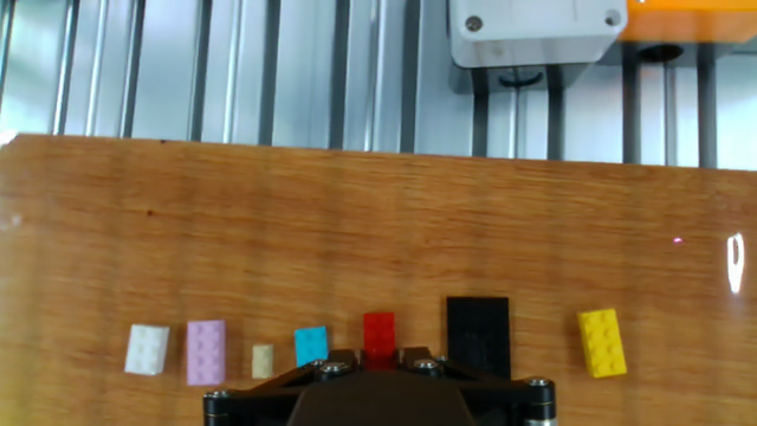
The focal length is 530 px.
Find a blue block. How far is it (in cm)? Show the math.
Location: (311, 344)
Opposite edges: (296, 348), (327, 344)
Size in the image = √((327 − 296)² + (348 − 344)²) = 31 px
Actual size ≈ 1.6 cm
Depth = focal length × actual size ÷ size in the image = 530 × 1.6 ÷ 31 = 27.4 cm
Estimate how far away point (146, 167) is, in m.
0.301
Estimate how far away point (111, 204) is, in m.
0.300
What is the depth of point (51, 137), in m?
0.306
